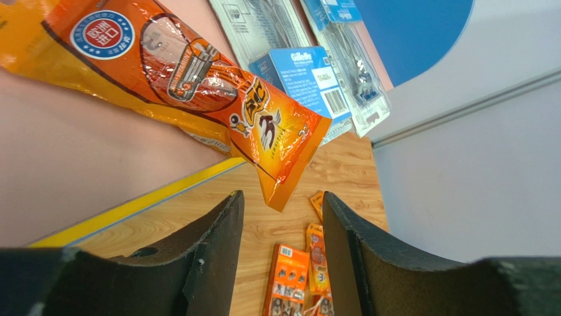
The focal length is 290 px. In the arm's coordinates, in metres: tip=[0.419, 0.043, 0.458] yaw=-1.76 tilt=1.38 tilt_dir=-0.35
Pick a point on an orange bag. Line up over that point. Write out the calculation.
Orange bag: at (197, 85)
Spot straight below the gripper: (241, 212)
Gap right in the picture ~ -0.049 m
Gap up in the picture ~ 0.059 m
Picture right, in the arm's axes = (cos(yaw), sin(yaw)) = (cos(-1.76), sin(-1.76)) = (-0.188, -0.982)
Picture up, in the arm's axes = (-sin(yaw), cos(yaw)) = (0.982, -0.188)
Move = gap right * picture right + gap up * picture up = -0.049 * (-0.188, -0.982) + 0.059 * (0.982, -0.188) = (0.067, 0.037) m
New position = tip + move = (0.419, 0.043) + (0.067, 0.037) = (0.486, 0.080) m
Length of the move = sqrt(0.067**2 + 0.037**2) = 0.077 m
Lined up already (within 0.02 m)? 0.077 >= 0.02, so no
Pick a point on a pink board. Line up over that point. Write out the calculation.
Pink board: at (78, 158)
Spot straight below the gripper: (241, 212)
Gap right in the picture ~ -0.089 m
Gap up in the picture ~ 0.009 m
Picture right, in the arm's axes = (cos(yaw), sin(yaw)) = (cos(-1.76), sin(-1.76)) = (-0.188, -0.982)
Picture up, in the arm's axes = (-sin(yaw), cos(yaw)) = (0.982, -0.188)
Move = gap right * picture right + gap up * picture up = -0.089 * (-0.188, -0.982) + 0.009 * (0.982, -0.188) = (0.026, 0.086) m
New position = tip + move = (0.419, 0.043) + (0.026, 0.086) = (0.445, 0.129) m
Length of the move = sqrt(0.026**2 + 0.086**2) = 0.090 m
Lined up already (within 0.02 m)? 0.090 >= 0.02, so no
